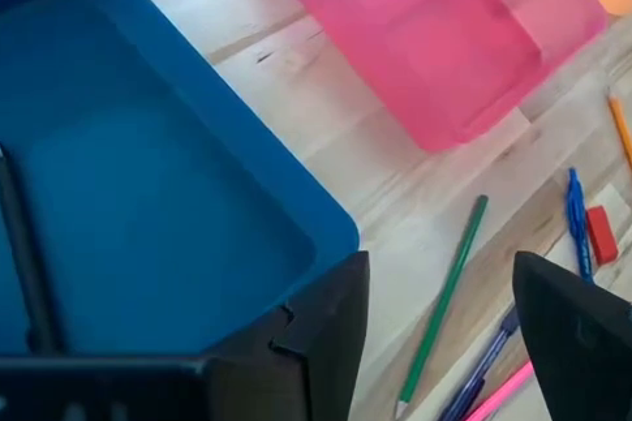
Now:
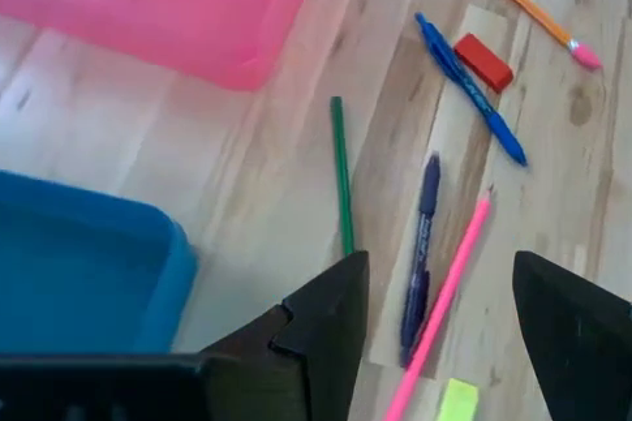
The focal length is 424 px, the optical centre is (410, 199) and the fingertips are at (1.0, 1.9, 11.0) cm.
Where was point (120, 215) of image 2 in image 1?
[299, 190]
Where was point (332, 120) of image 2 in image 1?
[473, 212]
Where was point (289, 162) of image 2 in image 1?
[426, 224]
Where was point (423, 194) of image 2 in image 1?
[510, 312]
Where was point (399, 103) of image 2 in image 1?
[525, 229]
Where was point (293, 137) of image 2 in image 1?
[439, 206]
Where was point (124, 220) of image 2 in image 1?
[296, 198]
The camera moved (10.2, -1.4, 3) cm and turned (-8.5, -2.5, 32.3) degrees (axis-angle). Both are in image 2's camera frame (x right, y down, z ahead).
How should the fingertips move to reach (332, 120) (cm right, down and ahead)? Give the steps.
Same point in image 1: (473, 212)
Lens distortion: small
Without the rotation = (473, 212) rotated by (8.5, 2.5, -32.3) degrees = (472, 110)
Disparity in x = 472 − 332 = 140 px
Pixels from centre = 472 − 410 = 62 px
Depth = (focal length × move right − pixels from centre × move ahead) ÷ disparity = (424 × 10.2 − 62 × 3) ÷ 140 = (4324.8 − 186) ÷ 140 = 4138.8 ÷ 140 = 29.6 cm
Right of the camera = (x − centre x) × depth ÷ focal length = (332 − 410) × 29.6 ÷ 424 = -5.4 cm
Down from the camera = (y − centre y) × depth ÷ focal length = (120 − 199) × 29.6 ÷ 424 = -5.5 cm
From the fingertips = (right, down, depth) − fingertips = (-5.4, -5.5, 29.6) − (1.0, 1.9, 11.0) = (-6.4, -7.4, 18.6) cm
If I closed now, would that point be between the fingertips? no
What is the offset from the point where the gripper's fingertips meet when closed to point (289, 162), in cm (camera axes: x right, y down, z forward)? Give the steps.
Same point in image 1: (426, 224)
Lens distortion: small
Without the rotation = (426, 224) rotated by (8.5, 2.5, -32.3) degrees = (437, 147)
Disparity in x = 437 − 289 = 148 px
Pixels from centre = 437 − 410 = 27 px
Depth = (focal length × move right − pixels from centre × move ahead) ÷ disparity = (424 × 10.2 − 27 × 3) ÷ 148 = (4324.8 − 81) ÷ 148 = 4243.8 ÷ 148 = 28.7 cm
Right of the camera = (x − centre x) × depth ÷ focal length = (289 − 410) × 28.7 ÷ 424 = -8.2 cm
Down from the camera = (y − centre y) × depth ÷ focal length = (162 − 199) × 28.7 ÷ 424 = -2.5 cm
From the fingertips = (right, down, depth) − fingertips = (-8.2, -2.5, 28.7) − (1.0, 1.9, 11.0) = (-9.2, -4.4, 17.7) cm
If I closed now, would that point be between the fingertips? no
